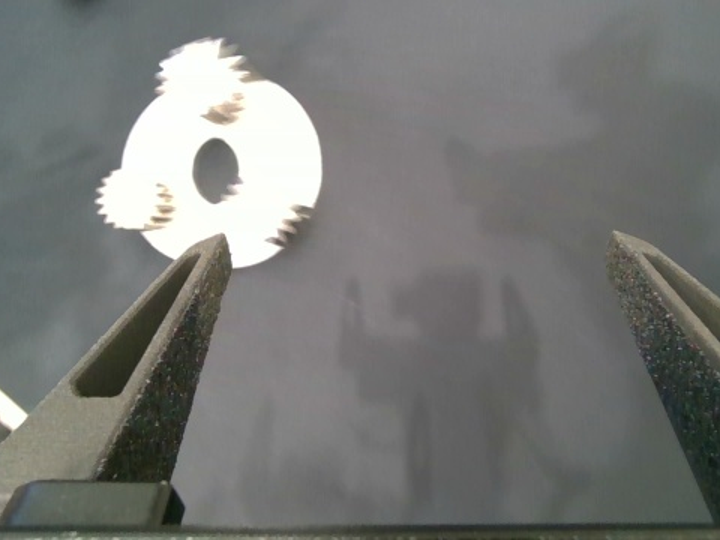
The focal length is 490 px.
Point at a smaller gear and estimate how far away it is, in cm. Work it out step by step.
Position in the image: (134, 201)
Edge pixels: (126, 228), (142, 182)
Span in pixels = sqrt((142 - 126)**2 + (228 - 182)**2) = 49 px
Actual span ~ 3.2 cm
Depth = focal length * actual span / span in pixels = 490 * 3.2 / 49 = 32.0 cm
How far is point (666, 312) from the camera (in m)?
0.099
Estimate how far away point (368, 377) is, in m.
0.336
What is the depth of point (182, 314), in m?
0.096
